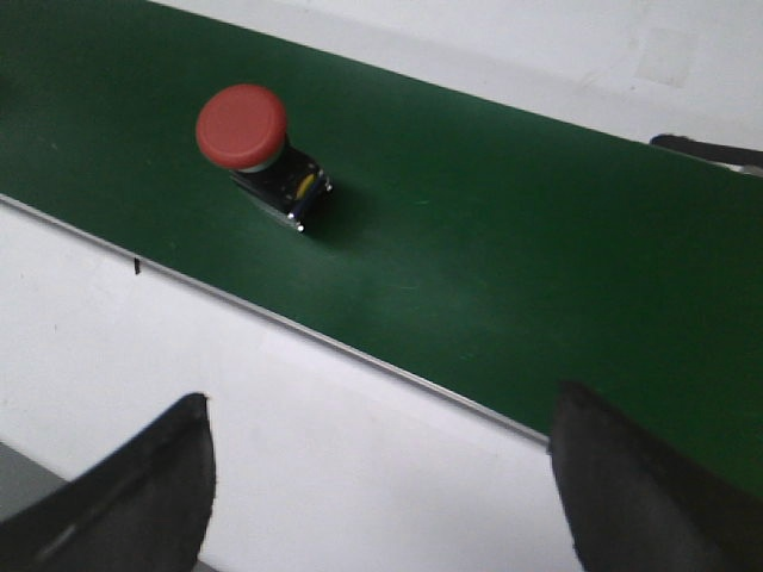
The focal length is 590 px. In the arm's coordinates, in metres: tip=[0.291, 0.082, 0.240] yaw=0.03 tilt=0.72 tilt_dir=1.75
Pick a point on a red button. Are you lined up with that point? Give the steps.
Red button: at (242, 122)
Where the gripper would land if lowered vertically: (446, 468)
Error right in the image ≈ -0.060 m
Error up in the image ≈ 0.119 m
Image right, in the arm's axes = (cos(yaw), sin(yaw)) = (cos(0.03), sin(0.03)) = (1.000, 0.030)
Image up, in the arm's axes = (-sin(yaw), cos(yaw)) = (-0.030, 1.000)
Move = error right × image right + error up × image up = -0.060 × (1.000, 0.030) + 0.119 × (-0.030, 1.000) = (-0.064, 0.117) m
New position = tip + move = (0.291, 0.082) + (-0.064, 0.117) = (0.227, 0.199) m
Distance to move = √((-0.064)² + 0.117²) = 0.133 m
Lined up (within 0.02 m)? 0.133 ≥ 0.02, so no
